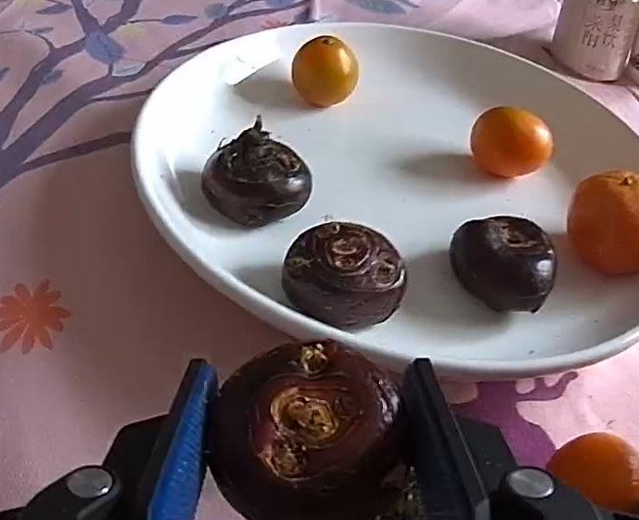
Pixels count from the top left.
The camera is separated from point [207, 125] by 27 cm.
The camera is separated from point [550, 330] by 20 cm.
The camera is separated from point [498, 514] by 8 cm.
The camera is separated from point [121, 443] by 9 cm.
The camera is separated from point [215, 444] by 10 cm.
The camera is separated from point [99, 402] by 17 cm.
